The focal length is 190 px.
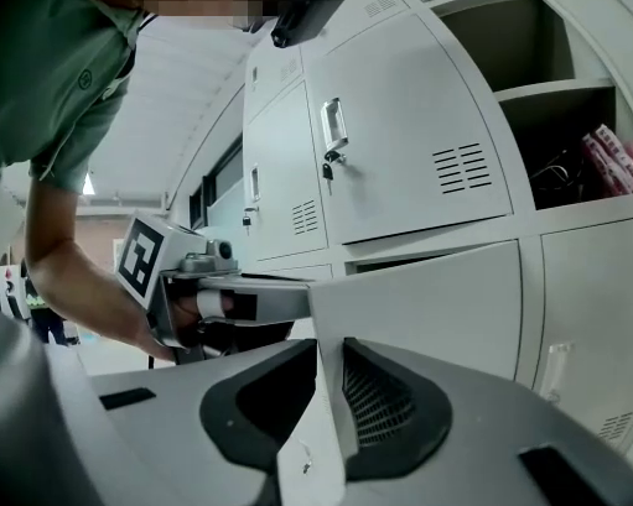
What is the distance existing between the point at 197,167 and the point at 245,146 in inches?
108.55

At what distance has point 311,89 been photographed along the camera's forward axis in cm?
33.8

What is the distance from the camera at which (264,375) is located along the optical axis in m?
0.067

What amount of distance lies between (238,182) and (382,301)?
2346mm

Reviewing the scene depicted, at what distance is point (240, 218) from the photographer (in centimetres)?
203.4

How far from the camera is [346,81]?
27.5 cm

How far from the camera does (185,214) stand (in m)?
3.252

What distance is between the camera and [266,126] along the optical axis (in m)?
0.452

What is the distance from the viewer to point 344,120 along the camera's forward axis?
281 millimetres

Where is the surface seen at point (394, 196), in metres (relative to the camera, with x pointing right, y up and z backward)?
(0.110, 0.081, -0.244)

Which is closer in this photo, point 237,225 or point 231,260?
point 231,260

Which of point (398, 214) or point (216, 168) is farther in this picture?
point (216, 168)

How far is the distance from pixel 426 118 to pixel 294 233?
0.323m

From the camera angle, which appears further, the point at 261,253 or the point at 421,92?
the point at 261,253

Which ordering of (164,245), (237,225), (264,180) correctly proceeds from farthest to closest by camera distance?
(237,225), (264,180), (164,245)

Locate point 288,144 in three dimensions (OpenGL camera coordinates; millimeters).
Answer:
(-70, 255, -400)

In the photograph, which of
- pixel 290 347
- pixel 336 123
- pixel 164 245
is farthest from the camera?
pixel 336 123

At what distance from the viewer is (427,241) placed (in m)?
0.230

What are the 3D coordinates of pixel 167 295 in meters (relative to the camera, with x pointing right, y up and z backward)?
(-0.120, -0.034, -0.129)

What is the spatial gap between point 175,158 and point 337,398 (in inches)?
146.87

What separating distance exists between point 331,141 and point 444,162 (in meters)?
0.189

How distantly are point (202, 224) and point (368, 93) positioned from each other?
3.299 meters

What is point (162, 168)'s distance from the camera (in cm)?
264.3
